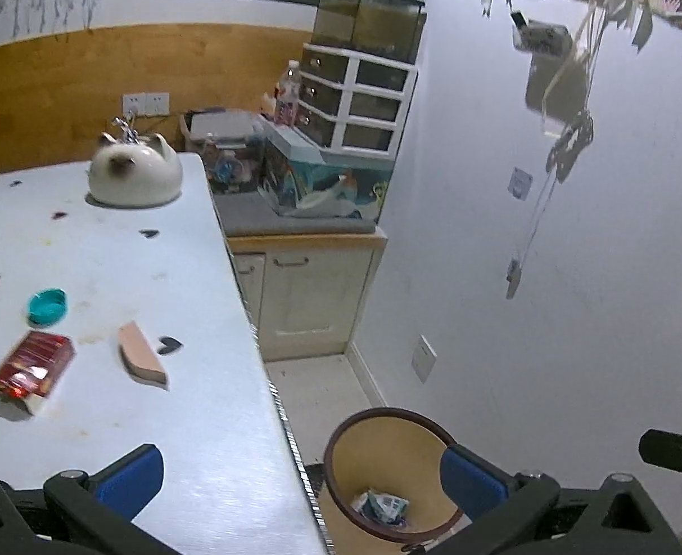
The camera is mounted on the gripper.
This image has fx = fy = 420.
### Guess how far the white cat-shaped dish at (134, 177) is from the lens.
In camera coordinates, the white cat-shaped dish at (134, 177) has a depth of 61.8 centimeters.

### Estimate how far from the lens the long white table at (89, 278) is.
In this image, the depth of the long white table at (89, 278) is roughly 46.7 centimeters.

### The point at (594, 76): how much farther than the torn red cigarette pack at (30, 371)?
Depth-wise, the point at (594, 76) exceeds the torn red cigarette pack at (30, 371) by 28.2 centimeters.

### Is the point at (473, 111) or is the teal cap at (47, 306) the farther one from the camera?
Comparing how far the point at (473, 111) and the teal cap at (47, 306) are from the camera, the farther is the point at (473, 111).

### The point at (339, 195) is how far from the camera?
The distance between the lens and the point at (339, 195) is 120.0 centimeters.

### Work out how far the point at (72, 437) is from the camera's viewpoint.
In this image, the depth of the point at (72, 437) is roughly 28.1 centimeters.

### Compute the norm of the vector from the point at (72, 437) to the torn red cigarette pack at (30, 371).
A string stretched from the point at (72, 437) to the torn red cigarette pack at (30, 371) would measure 7.6 centimeters.

